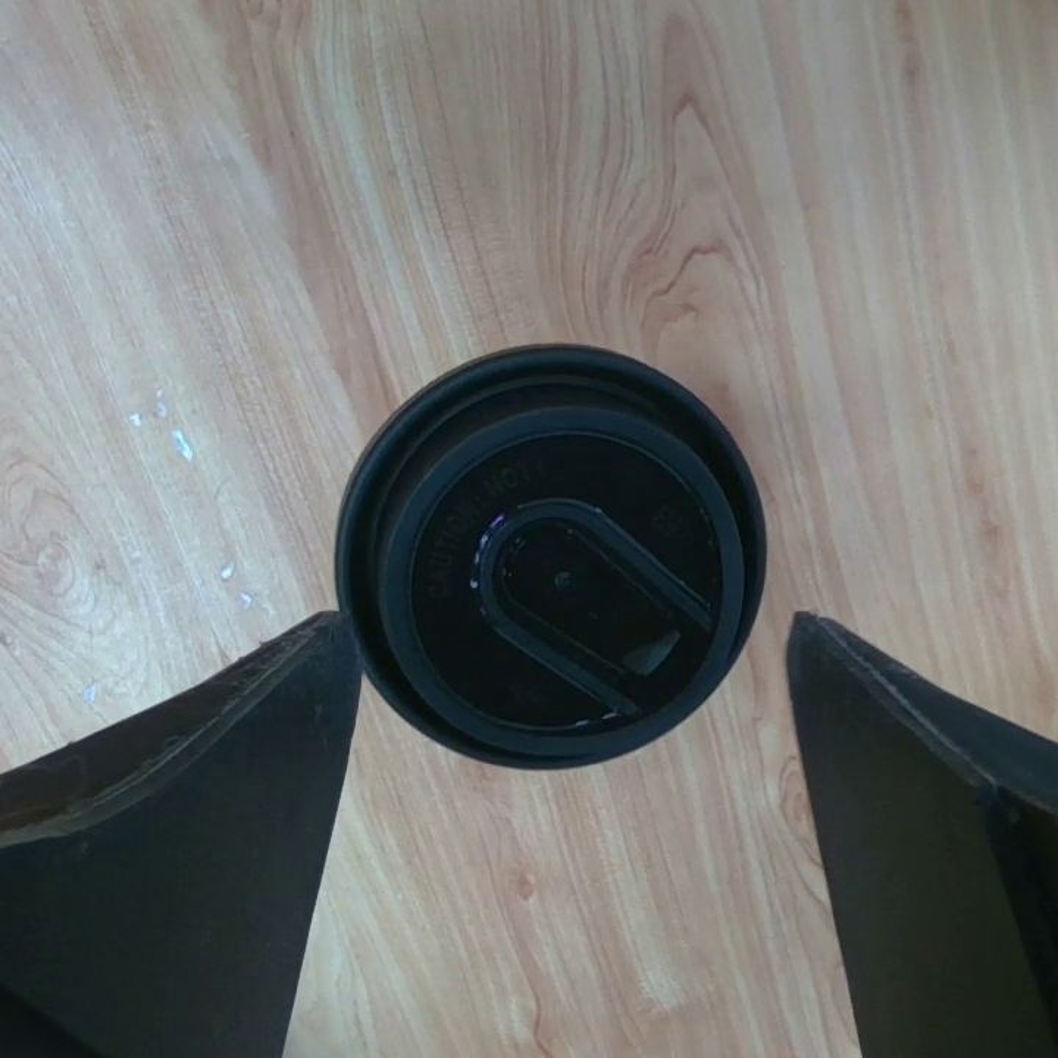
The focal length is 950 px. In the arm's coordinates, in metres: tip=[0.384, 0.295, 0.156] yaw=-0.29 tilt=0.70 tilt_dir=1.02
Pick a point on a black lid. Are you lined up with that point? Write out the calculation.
Black lid: pixel (551, 512)
Going straight down, the gripper lands at: (538, 581)
Error right in the picture ≈ 0.003 m
Error up in the picture ≈ 0.014 m
Picture right, in the arm's axes = (cos(yaw), sin(yaw)) = (cos(-0.29), sin(-0.29)) = (0.958, -0.286)
Picture up, in the arm's axes = (-sin(yaw), cos(yaw)) = (0.286, 0.958)
Move = error right × picture right + error up × picture up = 0.003 × (0.958, -0.286) + 0.014 × (0.286, 0.958) = (0.007, 0.013) m
Target = tip + move = (0.384, 0.295) + (0.007, 0.013) = (0.391, 0.308) m
Length of the move = √(0.007² + 0.013²) = 0.015 m
Lined up (within 0.02 m)? 0.015 < 0.02, so yes
